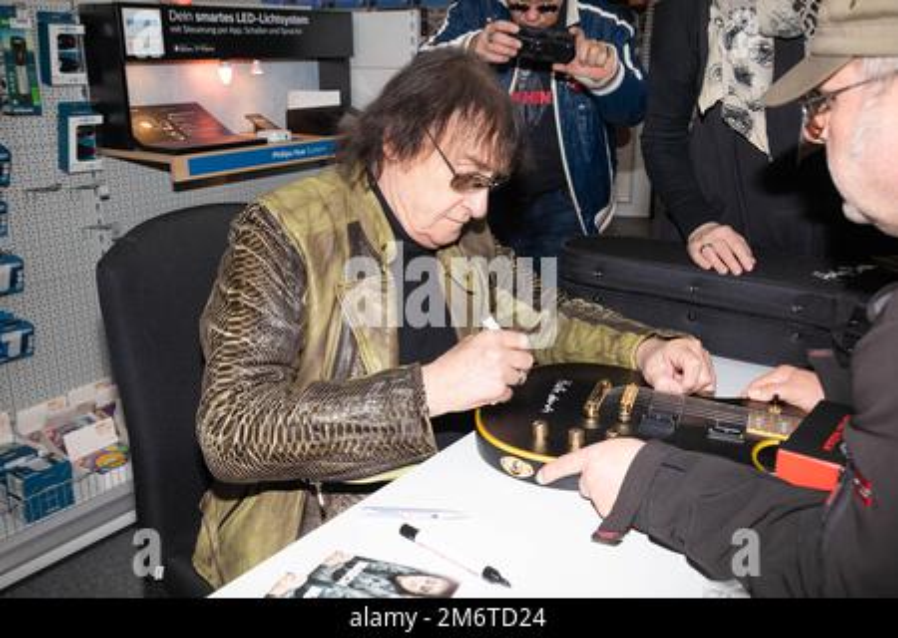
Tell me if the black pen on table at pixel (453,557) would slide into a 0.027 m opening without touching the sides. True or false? True
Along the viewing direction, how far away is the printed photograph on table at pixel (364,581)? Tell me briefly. 1.50 m or so.
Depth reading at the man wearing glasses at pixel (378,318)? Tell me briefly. I'd say 1.95 m.
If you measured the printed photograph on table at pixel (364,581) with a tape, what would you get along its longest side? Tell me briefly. It's 0.22 m long.
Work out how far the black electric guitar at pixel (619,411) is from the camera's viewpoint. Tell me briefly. It's roughly 1.83 m from the lens.
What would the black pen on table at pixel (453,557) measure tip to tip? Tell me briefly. I'd guess 0.15 m.
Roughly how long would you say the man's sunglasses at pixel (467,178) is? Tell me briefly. Roughly 0.14 m at its longest.
